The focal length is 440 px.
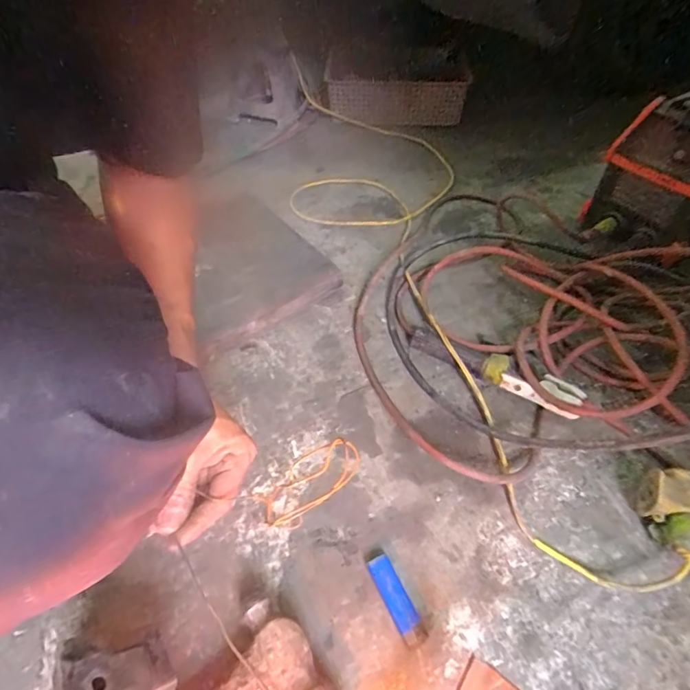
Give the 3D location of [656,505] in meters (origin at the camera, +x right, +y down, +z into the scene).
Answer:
(0.330, 0.170, 0.466)

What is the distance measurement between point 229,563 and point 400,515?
0.18 metres

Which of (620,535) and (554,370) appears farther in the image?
(554,370)

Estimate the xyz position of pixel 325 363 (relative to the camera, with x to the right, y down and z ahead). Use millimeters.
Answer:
(-27, 26, 616)

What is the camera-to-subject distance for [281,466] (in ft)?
1.69

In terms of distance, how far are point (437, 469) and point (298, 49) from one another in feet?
3.44

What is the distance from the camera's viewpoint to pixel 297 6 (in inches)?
41.49

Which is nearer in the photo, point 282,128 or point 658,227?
point 658,227

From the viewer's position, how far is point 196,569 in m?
0.45

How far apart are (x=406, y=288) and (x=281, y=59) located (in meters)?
0.75

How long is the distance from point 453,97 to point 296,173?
463 millimetres

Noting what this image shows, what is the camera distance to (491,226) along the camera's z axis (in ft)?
2.64

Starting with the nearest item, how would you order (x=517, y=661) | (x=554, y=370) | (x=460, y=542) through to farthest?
(x=517, y=661)
(x=460, y=542)
(x=554, y=370)

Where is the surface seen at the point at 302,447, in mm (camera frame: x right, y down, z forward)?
(-51, 123, 531)

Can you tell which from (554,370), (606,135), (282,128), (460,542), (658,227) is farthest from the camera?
(282,128)

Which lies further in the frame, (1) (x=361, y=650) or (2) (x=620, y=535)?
(2) (x=620, y=535)

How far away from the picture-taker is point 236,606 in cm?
42.4

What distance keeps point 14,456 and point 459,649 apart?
423 millimetres

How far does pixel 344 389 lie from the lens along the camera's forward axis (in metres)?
0.59

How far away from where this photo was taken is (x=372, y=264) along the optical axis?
75.6cm

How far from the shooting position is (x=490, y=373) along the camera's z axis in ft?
1.89

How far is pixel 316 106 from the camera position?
108.4cm

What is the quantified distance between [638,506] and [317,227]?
0.62 metres
